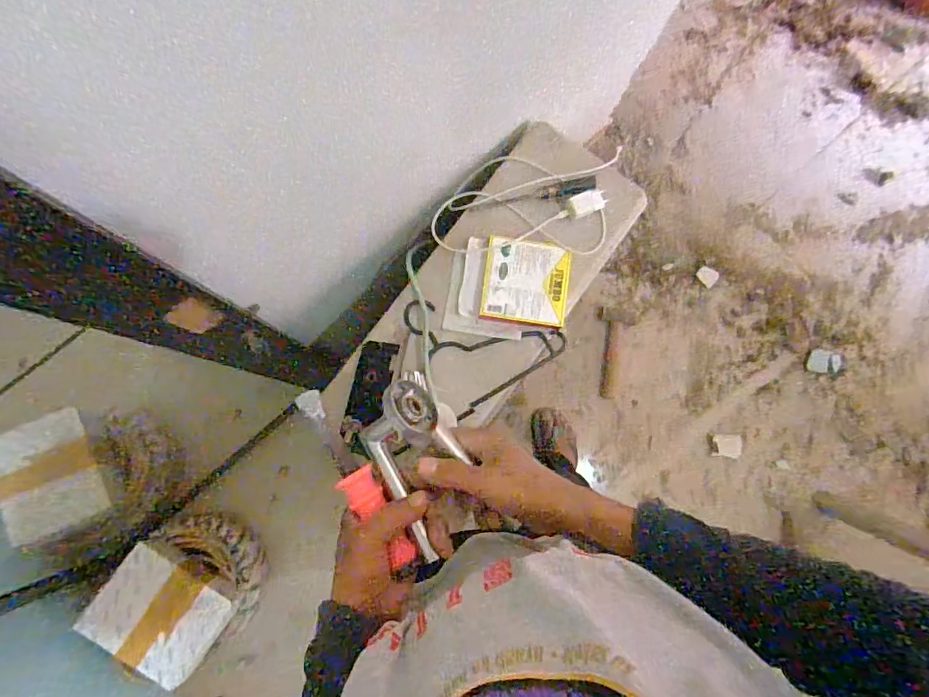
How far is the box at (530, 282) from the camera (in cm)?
81.7
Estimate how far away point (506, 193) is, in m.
0.837
